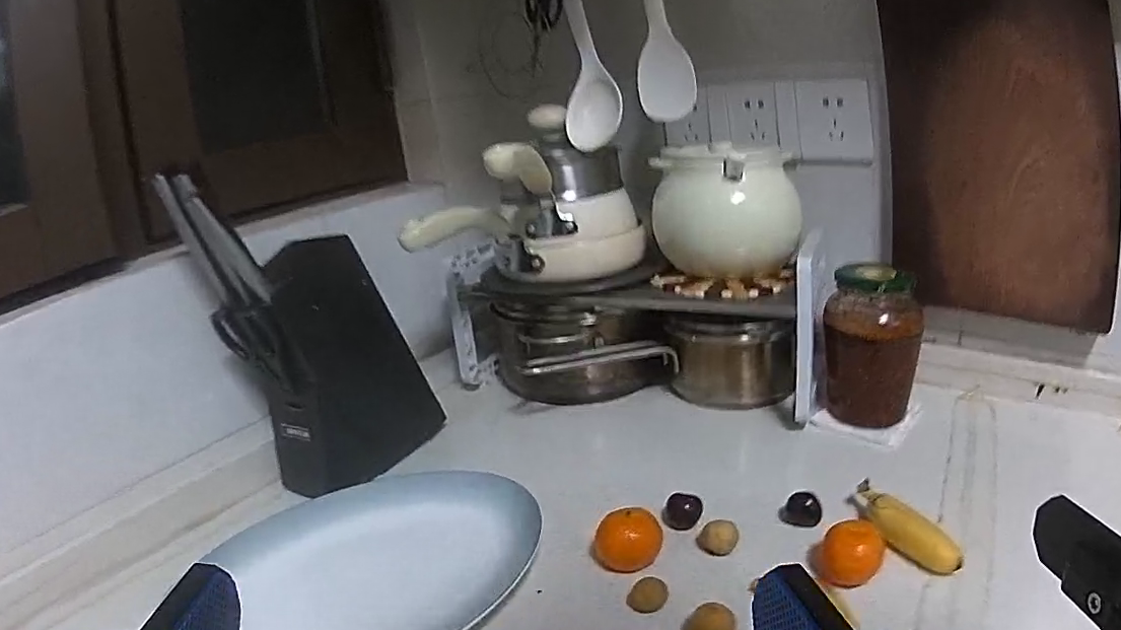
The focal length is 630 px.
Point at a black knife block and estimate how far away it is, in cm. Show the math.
Location: (359, 404)
Opposite edges: (265, 396), (396, 326)
Apparent span = √((396 − 265)² + (396 − 326)²) = 149 px
True span ≈ 14.3 cm
Distance = focal length × true span ÷ apparent span = 630 × 14.3 ÷ 149 = 60.5 cm
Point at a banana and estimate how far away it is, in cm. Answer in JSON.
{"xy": [917, 537], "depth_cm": 35.2}
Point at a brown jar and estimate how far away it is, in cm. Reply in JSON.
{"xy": [871, 318], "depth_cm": 48.9}
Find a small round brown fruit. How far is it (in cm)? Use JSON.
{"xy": [708, 624], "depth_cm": 33.9}
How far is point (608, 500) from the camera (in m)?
0.509
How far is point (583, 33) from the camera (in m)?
0.592
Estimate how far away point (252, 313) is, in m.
0.479
